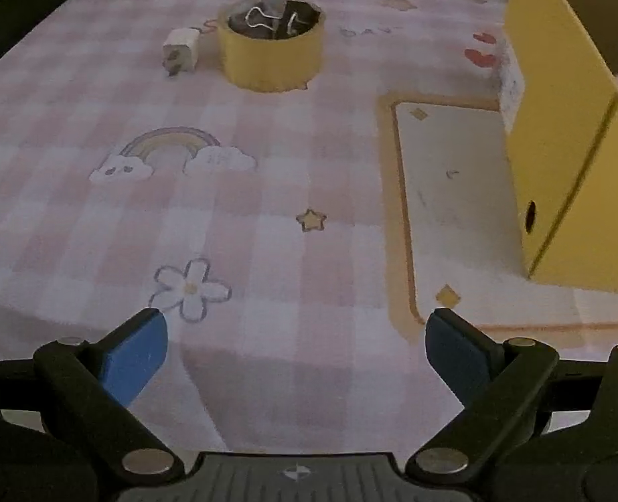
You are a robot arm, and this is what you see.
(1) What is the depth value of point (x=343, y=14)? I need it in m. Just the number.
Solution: 0.454
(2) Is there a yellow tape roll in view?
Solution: Yes.
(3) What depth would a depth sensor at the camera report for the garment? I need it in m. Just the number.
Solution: Garment not found.
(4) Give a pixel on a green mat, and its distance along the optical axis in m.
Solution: No green mat in view.
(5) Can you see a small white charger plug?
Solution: Yes.
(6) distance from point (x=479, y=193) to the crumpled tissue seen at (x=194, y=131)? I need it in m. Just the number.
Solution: No crumpled tissue in view.
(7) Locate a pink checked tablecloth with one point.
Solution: (x=285, y=166)
